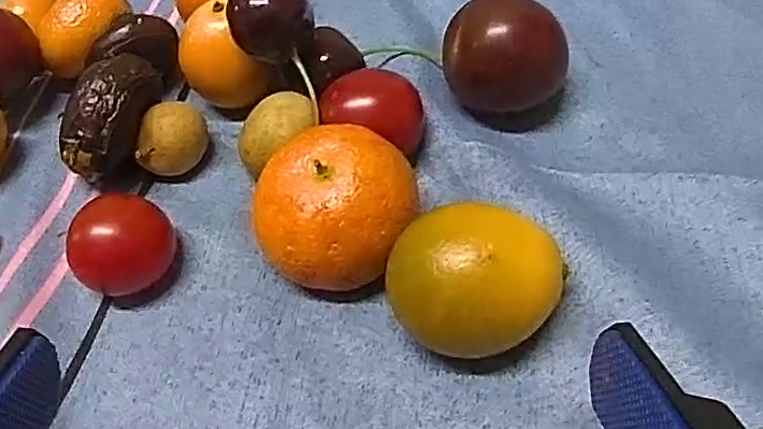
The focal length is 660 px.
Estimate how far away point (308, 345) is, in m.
0.164
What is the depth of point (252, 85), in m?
0.220
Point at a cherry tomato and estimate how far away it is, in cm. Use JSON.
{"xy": [123, 241], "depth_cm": 17.3}
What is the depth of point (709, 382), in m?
0.133
